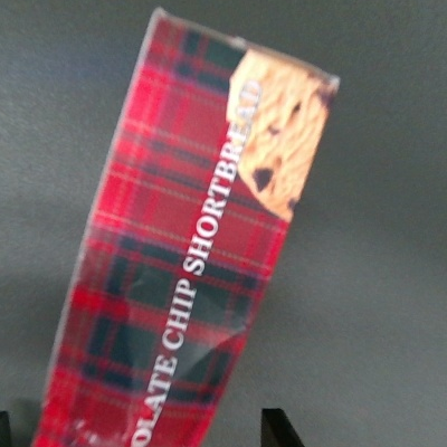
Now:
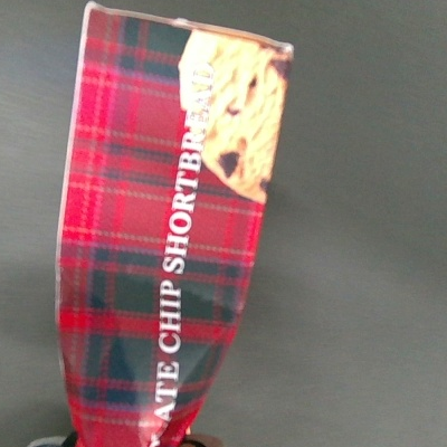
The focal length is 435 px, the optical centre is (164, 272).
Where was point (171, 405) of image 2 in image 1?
moved
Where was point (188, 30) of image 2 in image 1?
moved
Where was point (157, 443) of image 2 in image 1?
moved
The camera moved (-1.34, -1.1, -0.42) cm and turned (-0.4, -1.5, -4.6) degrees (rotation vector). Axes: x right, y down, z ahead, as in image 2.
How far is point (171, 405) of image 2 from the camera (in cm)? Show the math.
Match in image 1: it moved, so can't triangulate
Depth ≈ 9.3 cm
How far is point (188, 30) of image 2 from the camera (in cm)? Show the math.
Match in image 1: it moved, so can't triangulate
Depth ≈ 8.7 cm
